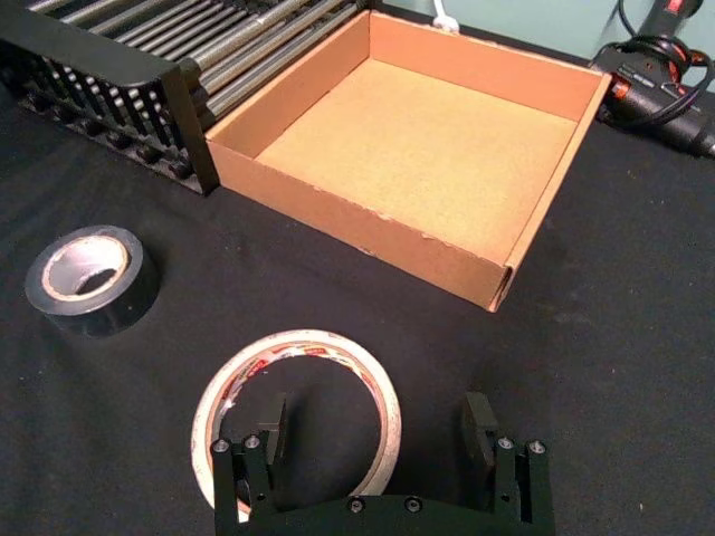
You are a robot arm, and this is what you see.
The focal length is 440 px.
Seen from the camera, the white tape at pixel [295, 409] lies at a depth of 20.7 centimeters.
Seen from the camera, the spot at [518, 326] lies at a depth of 23.1 centimeters.
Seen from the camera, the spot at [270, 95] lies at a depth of 30.7 centimeters.
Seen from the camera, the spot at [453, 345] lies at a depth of 22.5 centimeters.
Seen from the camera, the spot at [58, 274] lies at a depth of 23.5 centimeters.
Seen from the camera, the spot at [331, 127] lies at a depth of 33.7 centimeters.
